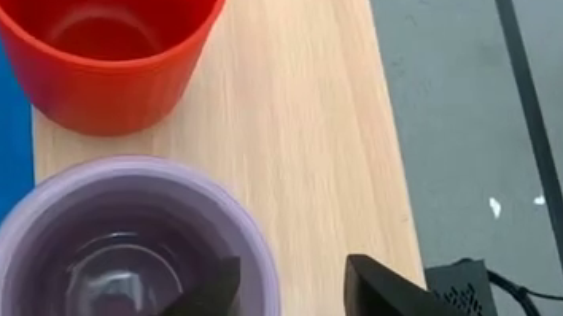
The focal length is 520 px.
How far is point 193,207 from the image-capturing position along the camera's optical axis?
0.513 ft

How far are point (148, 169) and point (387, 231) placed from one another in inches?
6.92

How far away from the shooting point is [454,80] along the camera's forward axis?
5.335ft

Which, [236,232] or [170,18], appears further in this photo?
[170,18]

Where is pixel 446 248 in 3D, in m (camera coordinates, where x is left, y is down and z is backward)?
(-0.450, 0.251, -1.445)

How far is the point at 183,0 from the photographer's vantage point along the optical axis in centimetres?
22.4

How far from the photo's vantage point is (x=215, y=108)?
10.80 inches

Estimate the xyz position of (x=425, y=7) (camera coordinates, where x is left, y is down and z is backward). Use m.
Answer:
(-0.444, -0.468, -1.675)

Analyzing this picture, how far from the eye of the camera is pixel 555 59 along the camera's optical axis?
1798 millimetres

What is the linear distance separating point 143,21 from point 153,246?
0.13 m

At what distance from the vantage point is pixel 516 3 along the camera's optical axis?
5.939ft

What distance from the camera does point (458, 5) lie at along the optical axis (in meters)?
1.72

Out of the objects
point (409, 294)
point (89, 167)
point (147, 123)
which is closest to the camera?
point (409, 294)

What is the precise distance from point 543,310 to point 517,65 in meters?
0.77

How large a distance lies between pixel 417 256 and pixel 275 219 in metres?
0.09

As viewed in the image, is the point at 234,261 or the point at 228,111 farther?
the point at 228,111

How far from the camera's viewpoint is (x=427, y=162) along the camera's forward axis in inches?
59.31

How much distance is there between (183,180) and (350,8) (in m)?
0.21

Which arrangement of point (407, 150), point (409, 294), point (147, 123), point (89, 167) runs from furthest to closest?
point (407, 150) > point (147, 123) > point (89, 167) > point (409, 294)

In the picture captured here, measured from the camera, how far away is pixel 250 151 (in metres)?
0.27

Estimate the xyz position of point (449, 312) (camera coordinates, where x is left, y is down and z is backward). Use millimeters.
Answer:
(-25, 23, -78)

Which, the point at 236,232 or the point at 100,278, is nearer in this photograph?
the point at 236,232

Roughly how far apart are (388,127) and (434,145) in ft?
4.21
